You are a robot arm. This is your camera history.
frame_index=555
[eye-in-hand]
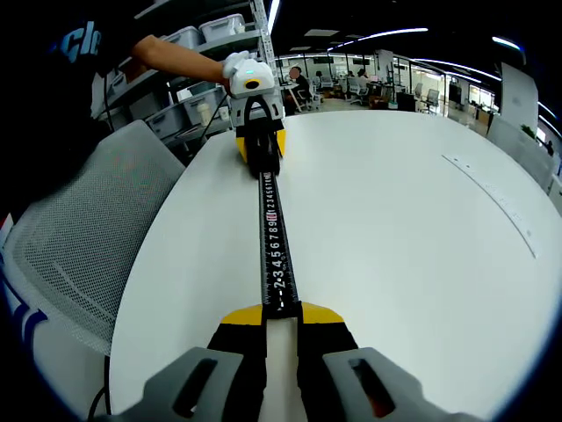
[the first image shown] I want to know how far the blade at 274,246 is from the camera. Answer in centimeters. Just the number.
16.7

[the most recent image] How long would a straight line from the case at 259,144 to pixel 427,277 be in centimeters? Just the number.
26.7

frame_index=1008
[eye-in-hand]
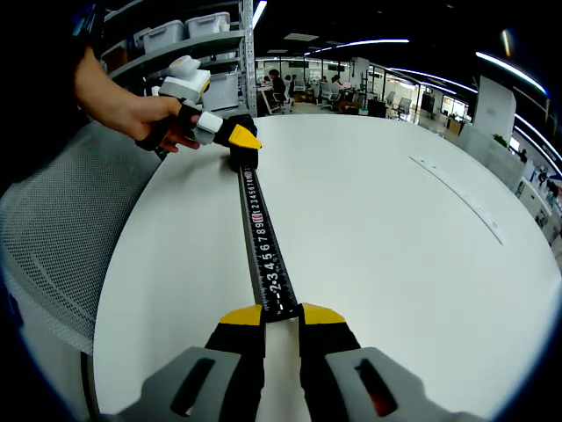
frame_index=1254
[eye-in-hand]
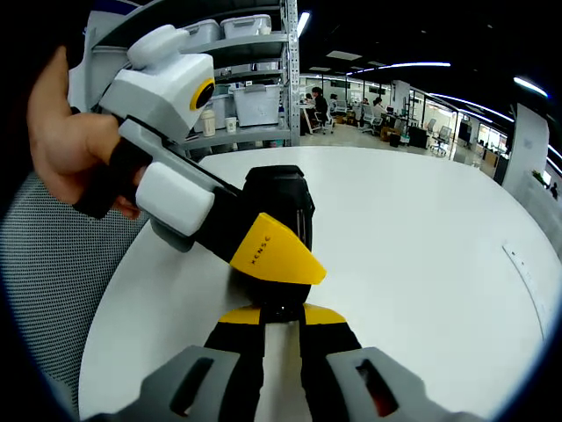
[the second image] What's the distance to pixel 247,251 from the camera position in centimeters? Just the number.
17.2

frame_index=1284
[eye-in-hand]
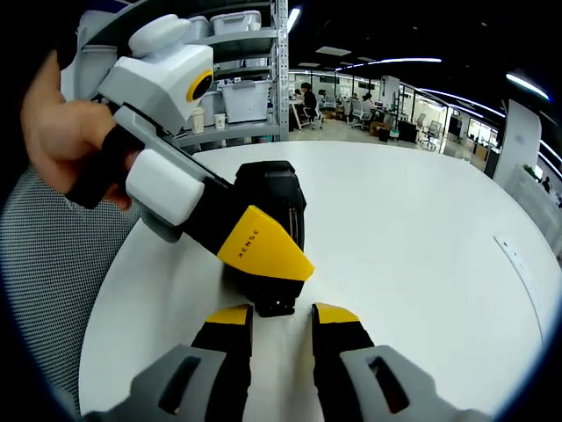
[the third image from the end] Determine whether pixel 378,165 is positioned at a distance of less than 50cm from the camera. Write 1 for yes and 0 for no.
1

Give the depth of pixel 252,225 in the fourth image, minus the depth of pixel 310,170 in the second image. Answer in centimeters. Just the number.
-21.3

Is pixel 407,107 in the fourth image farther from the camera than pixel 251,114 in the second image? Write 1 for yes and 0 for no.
1

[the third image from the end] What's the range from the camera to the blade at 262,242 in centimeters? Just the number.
16.5

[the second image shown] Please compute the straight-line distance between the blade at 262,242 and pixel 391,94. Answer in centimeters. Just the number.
628.9

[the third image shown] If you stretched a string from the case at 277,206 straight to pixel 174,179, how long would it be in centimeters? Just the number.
5.8

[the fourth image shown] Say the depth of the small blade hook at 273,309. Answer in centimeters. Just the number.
11.6

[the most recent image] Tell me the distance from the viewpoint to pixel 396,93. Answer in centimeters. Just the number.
368.6

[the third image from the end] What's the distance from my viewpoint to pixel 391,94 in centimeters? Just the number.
404.0

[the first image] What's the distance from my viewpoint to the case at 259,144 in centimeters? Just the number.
26.0

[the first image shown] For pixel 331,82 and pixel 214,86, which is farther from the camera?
pixel 331,82

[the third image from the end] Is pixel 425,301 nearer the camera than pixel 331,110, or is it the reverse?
pixel 425,301

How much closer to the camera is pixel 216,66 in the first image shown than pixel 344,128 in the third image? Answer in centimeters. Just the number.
424.0

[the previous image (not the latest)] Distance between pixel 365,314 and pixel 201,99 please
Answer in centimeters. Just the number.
20.0

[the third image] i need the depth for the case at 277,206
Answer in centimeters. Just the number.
10.5

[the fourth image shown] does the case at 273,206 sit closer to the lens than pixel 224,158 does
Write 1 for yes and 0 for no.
1

